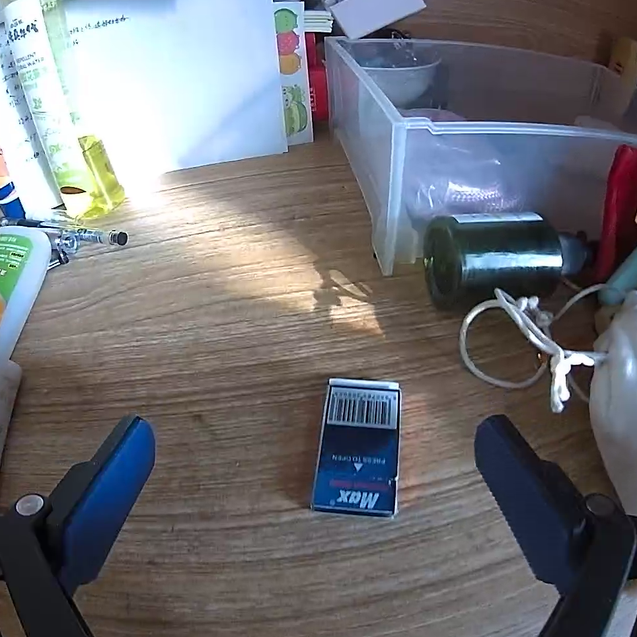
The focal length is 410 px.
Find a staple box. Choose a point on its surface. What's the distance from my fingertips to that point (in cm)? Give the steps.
Where the fingertips would meet: pixel (313, 412), depth ≈ 13.1 cm
Staple box: pixel (359, 447), depth ≈ 13.0 cm
Forward = object depth − fingertip depth = 13.0 − 13.1 = -0.1 cm
Right of the fingertips ≈ 1.5 cm
Down from the fingertips ≈ 1.2 cm
Distance = √(forward² + right² + down²) = √((-0.1)² + 1.5² + 1.2²) = 1.9 cm
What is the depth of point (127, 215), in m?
0.24
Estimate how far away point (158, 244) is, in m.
0.22
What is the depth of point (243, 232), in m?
0.22
